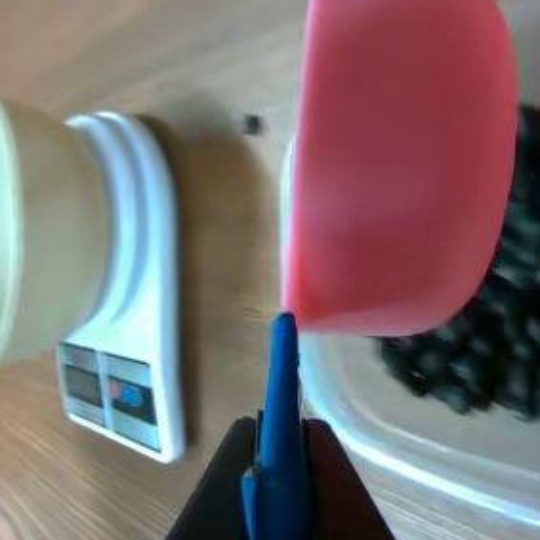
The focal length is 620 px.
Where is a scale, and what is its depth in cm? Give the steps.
Location: (119, 355)
Endpoints: (111, 113), (122, 442)
Apparent size = sqrt((122 - 111)^2 + (442 - 113)^2) = 329 px
True size ≈ 21.4 cm
Distance = focal length * true size / apparent size = 620 * 21.4 / 329 = 40.3 cm
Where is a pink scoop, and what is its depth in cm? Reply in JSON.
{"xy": [407, 111], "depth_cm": 10.6}
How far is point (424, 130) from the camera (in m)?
0.11
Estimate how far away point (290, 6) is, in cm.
30.7
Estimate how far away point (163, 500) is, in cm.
39.9
